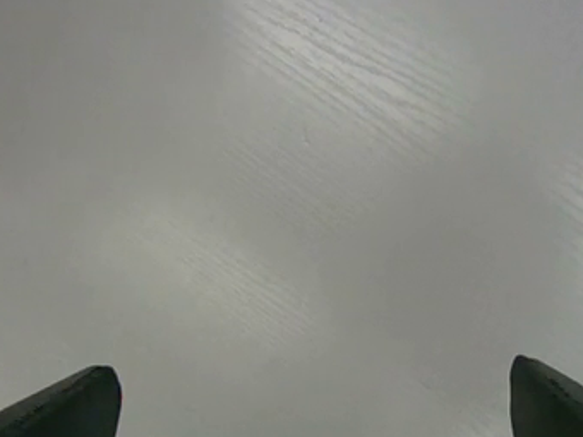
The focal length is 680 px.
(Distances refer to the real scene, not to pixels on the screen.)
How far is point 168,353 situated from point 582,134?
24.3 centimetres

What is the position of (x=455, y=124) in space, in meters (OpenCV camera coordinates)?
(0.078, -0.045, 0.325)

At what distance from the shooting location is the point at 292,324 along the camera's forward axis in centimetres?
35.5

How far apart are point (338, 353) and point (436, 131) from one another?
122mm

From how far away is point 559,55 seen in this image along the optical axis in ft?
1.01

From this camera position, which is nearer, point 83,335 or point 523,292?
point 523,292

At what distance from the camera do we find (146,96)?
0.38m

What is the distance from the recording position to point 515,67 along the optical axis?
12.41 inches

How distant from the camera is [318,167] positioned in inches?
13.70

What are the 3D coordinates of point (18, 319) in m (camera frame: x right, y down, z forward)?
(-0.164, 0.061, 0.413)

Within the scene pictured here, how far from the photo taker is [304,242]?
0.35 meters

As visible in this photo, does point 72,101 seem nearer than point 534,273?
No

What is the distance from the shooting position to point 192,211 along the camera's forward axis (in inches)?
14.63

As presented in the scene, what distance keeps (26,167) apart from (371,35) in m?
0.21

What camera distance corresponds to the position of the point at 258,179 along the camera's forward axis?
1.178 feet

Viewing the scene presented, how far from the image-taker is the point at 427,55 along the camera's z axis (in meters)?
0.33

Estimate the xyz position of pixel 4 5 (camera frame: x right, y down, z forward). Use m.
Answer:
(-0.162, -0.119, 0.407)

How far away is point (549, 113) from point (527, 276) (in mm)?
76

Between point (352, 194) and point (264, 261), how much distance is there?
0.192ft

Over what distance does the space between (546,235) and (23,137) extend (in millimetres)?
294

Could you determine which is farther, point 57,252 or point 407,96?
point 57,252
